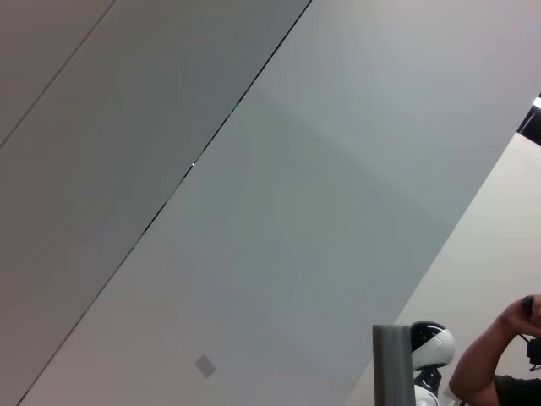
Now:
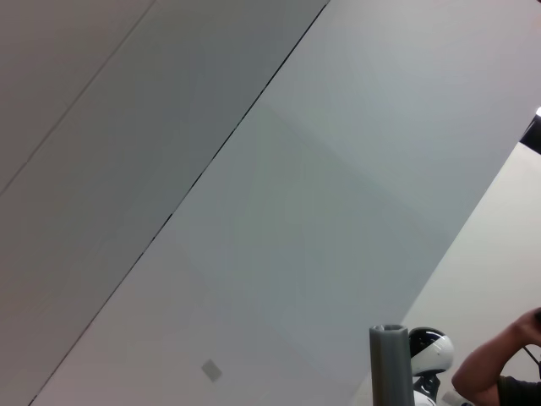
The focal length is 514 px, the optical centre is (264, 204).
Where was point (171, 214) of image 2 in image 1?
[163, 206]
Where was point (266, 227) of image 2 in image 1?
[261, 218]
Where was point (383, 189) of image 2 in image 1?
[380, 178]
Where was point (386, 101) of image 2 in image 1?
[383, 89]
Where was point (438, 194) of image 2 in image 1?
[436, 183]
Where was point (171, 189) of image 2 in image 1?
[162, 180]
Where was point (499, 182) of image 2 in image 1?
[498, 174]
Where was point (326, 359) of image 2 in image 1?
[323, 352]
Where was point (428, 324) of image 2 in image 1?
[428, 318]
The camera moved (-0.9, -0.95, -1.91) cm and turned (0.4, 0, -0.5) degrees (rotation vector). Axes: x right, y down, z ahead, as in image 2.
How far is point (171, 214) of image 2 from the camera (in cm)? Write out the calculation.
Same point in image 1: (163, 206)
Lens distortion: small
Without the rotation = (163, 206) rotated by (-0.4, 0, 0.5) degrees = (163, 209)
Disparity in x = 163 - 171 = -8 px, too small to triangulate
Depth by eye: about 82.6 cm
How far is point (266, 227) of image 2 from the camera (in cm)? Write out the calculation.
Same point in image 1: (261, 218)
Lens distortion: small
Without the rotation = (261, 218) rotated by (-0.4, 0, 0.5) degrees = (261, 222)
Disparity in x = 261 - 266 = -5 px, too small to triangulate
Depth by eye: about 82.6 cm
